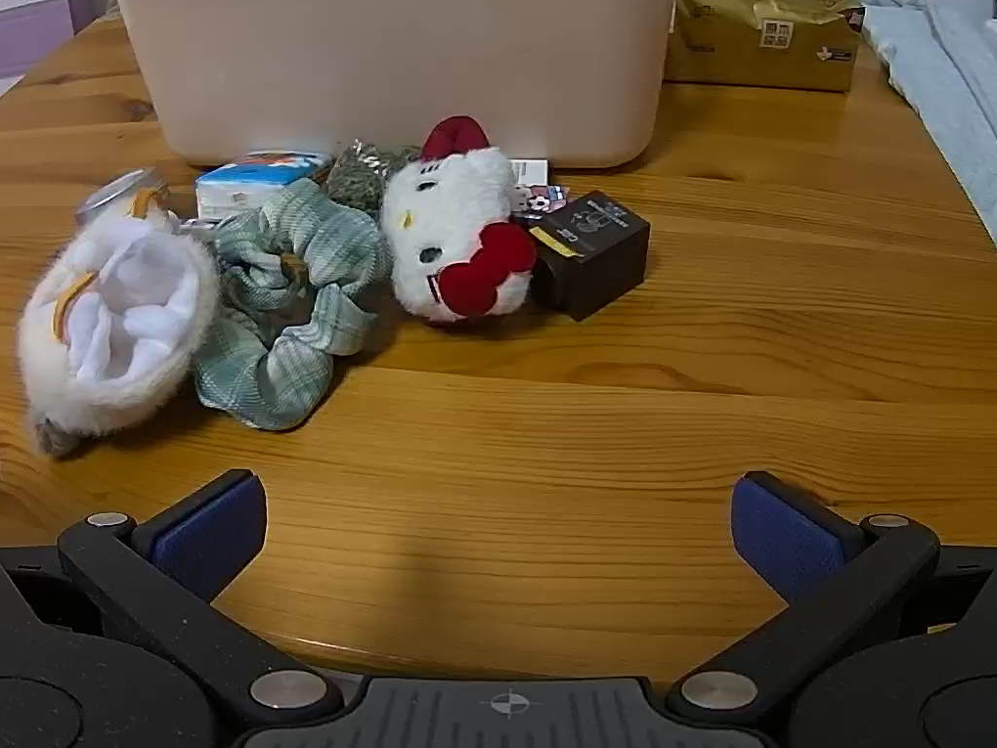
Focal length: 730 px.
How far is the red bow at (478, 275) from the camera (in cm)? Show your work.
Real size ≈ 3.9 cm
Edge pixels: (446, 305), (526, 232)
Size in the image = sqrt((526 - 446)^2 + (305 - 232)^2) = 108 px
Distance = focal length * real size / size in the image = 730 * 3.9 / 108 = 26.4 cm
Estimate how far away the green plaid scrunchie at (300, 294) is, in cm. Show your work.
Real size ≈ 8.7 cm
Edge pixels: (234, 418), (327, 193)
Size in the image = sqrt((327 - 234)^2 + (418 - 193)^2) = 243 px
Distance = focal length * real size / size in the image = 730 * 8.7 / 243 = 26.1 cm
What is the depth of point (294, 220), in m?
0.254
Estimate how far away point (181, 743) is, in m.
0.047
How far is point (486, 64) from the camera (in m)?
0.314
